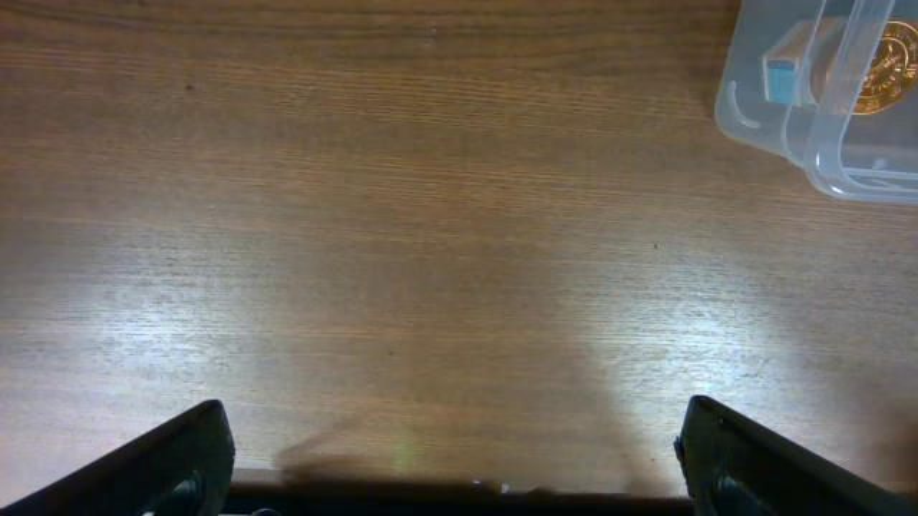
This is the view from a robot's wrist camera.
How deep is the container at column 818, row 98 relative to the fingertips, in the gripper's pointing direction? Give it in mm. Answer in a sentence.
Depth-wise, along the approach, the container lies in front of the fingers by 103 mm.
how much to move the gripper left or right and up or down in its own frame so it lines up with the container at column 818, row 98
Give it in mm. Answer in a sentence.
The in-plane displacement from the gripper axis to the container at column 818, row 98 amounts to 128 mm right and 52 mm up.
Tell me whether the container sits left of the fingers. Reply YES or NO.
NO
